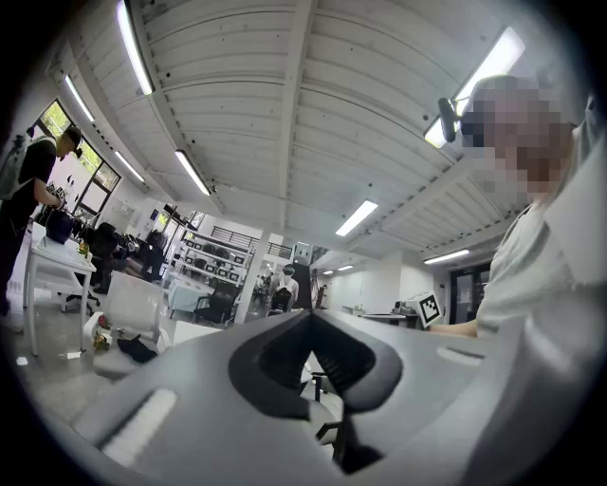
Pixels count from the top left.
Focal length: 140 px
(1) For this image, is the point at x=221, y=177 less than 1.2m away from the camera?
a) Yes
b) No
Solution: b)
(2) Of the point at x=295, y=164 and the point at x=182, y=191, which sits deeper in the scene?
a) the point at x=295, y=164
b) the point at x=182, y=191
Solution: b)
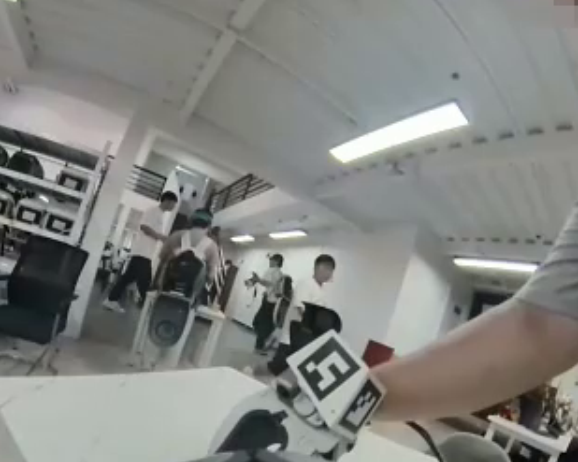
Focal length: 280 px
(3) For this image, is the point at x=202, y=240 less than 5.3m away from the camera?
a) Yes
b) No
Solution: a)
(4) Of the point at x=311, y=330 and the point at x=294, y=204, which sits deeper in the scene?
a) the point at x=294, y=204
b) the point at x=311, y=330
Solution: a)
